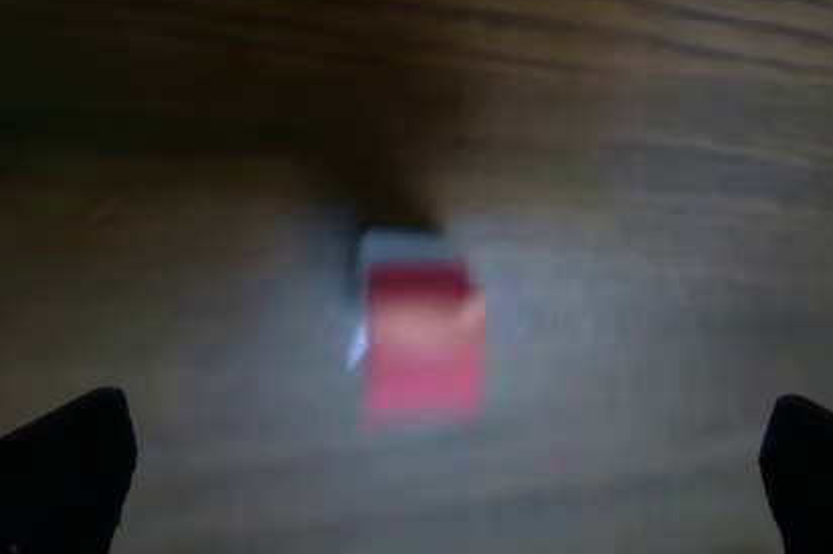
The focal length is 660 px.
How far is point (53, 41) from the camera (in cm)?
16.6
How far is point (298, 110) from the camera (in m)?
0.176
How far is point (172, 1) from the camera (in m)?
0.167
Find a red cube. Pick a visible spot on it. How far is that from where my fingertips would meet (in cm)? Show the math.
Where the fingertips would meet: at (440, 434), depth ~ 9.6 cm
Red cube: at (419, 346), depth ~ 14.4 cm
Forward = object depth - fingertip depth = 14.4 - 9.6 = 4.8 cm
Right of the fingertips ~ -0.4 cm
Down from the fingertips ~ -0.2 cm
Distance = sqrt(forward**2 + right**2 + down**2) = sqrt(4.8**2 + (-0.4)**2 + (-0.2)**2) = 4.8 cm
